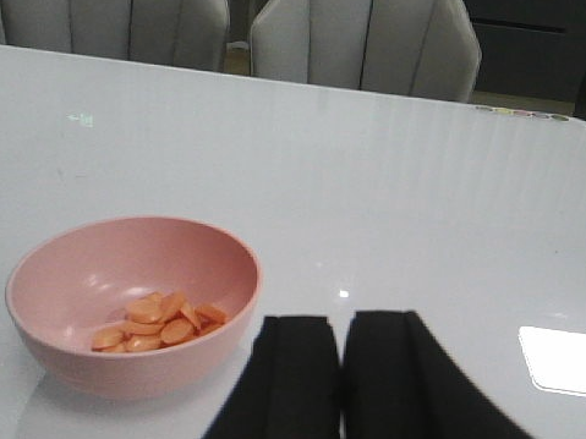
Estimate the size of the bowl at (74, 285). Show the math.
Physical size ≈ 12.3 cm
Opposite edges: (7, 308), (253, 308)
Apparent size = 253 − 7 = 246 px
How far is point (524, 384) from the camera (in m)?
0.381
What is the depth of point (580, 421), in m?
0.358
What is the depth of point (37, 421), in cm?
31.3
